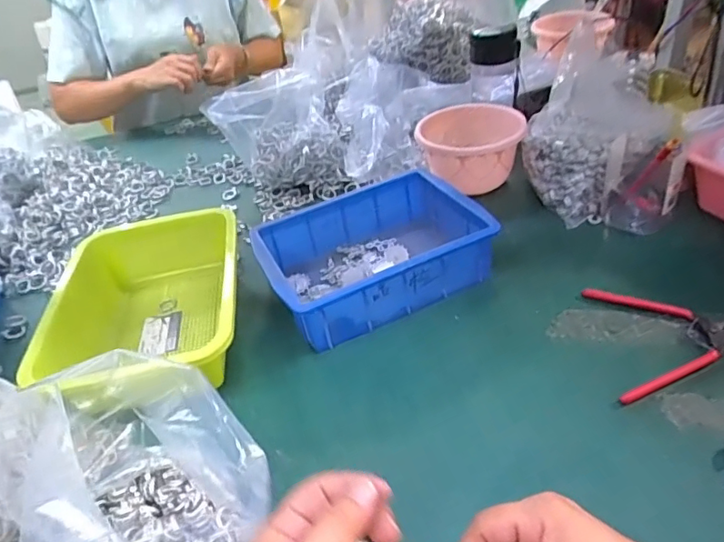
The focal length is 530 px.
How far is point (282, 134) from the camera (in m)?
0.755
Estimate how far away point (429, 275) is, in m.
0.578
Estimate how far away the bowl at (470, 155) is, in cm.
74.6
